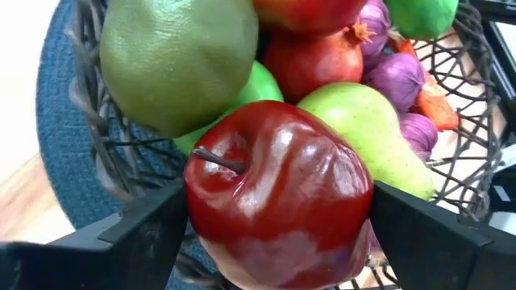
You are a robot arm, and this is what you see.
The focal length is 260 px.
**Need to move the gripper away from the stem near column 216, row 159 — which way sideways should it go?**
right

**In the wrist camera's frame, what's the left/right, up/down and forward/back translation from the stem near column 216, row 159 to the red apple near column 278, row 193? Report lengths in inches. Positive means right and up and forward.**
[+0.8, -0.4, -0.4]

